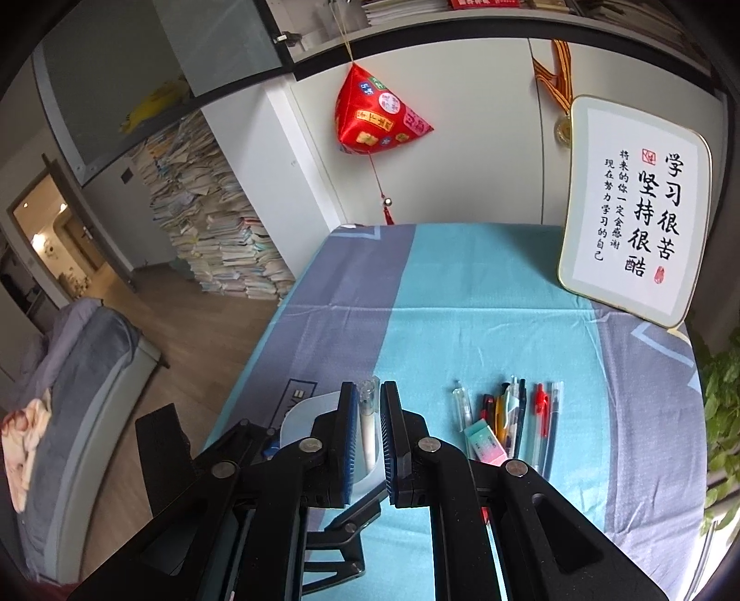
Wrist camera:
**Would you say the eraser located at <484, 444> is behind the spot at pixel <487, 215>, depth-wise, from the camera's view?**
no

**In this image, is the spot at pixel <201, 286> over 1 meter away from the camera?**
yes

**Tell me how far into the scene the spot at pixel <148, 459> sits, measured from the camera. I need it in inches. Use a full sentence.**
The depth of the spot at pixel <148, 459> is 3.4 inches.

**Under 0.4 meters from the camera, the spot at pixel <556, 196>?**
no

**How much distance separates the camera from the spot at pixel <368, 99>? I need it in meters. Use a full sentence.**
Along the camera's viewing axis, the spot at pixel <368, 99> is 0.399 meters out.

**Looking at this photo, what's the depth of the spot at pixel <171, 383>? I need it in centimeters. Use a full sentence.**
From where the picture was taken, the spot at pixel <171, 383> is about 117.0 centimeters away.

